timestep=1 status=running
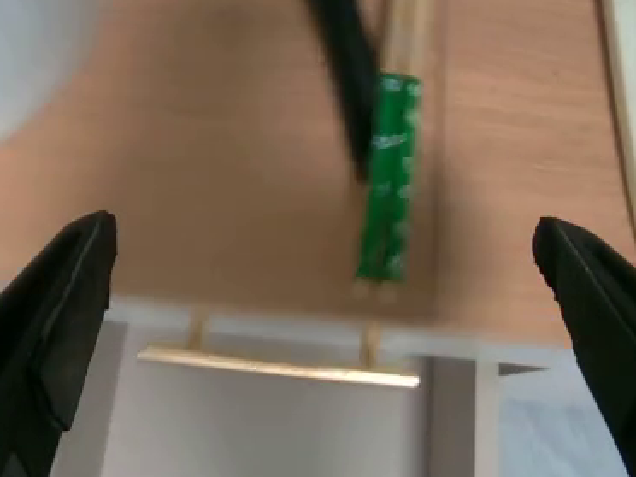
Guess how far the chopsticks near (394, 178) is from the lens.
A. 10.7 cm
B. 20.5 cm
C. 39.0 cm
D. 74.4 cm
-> B
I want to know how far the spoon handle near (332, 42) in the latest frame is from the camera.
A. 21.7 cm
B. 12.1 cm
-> A
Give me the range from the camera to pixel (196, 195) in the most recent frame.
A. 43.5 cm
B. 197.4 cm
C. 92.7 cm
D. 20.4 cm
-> D
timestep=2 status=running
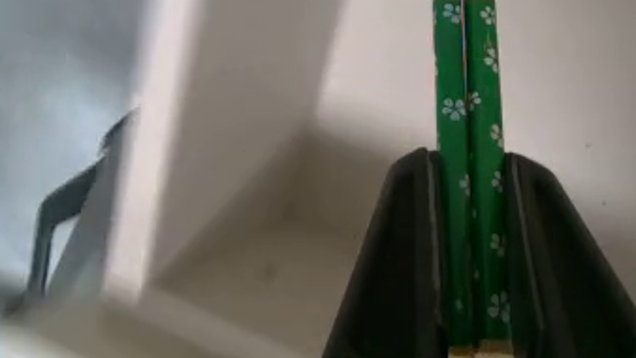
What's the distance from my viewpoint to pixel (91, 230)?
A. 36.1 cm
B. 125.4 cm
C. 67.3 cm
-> C
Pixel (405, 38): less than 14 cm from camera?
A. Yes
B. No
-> B
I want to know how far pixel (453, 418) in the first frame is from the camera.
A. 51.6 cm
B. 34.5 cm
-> A
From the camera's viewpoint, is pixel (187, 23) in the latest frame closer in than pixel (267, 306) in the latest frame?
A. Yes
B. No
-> A
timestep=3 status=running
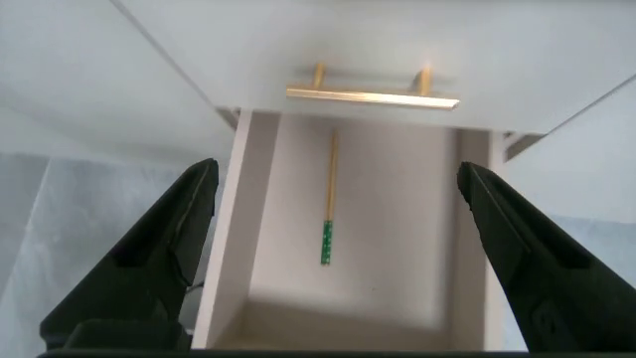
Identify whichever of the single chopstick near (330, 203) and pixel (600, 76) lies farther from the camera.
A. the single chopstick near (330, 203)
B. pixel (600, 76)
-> A
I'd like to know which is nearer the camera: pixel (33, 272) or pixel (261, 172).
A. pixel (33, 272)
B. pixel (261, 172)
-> B
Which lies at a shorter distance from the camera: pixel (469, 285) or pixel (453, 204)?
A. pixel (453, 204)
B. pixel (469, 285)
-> B
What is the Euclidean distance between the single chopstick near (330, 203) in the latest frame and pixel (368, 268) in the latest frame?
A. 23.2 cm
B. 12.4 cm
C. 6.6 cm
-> B
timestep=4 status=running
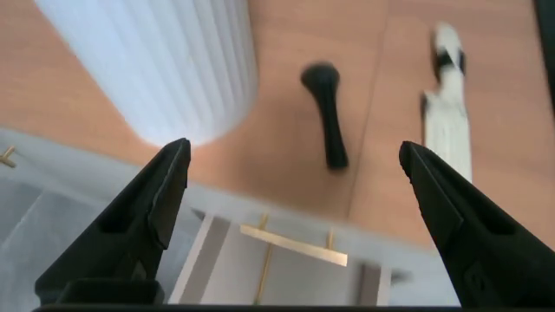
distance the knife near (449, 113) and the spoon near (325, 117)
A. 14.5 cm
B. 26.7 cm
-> A
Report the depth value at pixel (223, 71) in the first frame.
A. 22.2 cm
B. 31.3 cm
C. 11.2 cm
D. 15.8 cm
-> A
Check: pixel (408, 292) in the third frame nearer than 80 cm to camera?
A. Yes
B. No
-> A
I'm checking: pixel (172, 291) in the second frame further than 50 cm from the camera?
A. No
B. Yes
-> A
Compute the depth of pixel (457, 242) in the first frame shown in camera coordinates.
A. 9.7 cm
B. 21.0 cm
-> B
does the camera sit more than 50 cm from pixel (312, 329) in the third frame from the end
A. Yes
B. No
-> B
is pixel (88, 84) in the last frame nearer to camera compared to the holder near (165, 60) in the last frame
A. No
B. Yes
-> A
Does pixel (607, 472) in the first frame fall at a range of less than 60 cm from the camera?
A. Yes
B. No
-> B
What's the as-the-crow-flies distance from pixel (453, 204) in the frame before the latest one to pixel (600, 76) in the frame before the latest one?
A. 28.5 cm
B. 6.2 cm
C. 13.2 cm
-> A
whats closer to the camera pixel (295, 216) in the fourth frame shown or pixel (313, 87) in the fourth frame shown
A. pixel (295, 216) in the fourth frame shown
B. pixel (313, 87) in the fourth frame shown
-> A
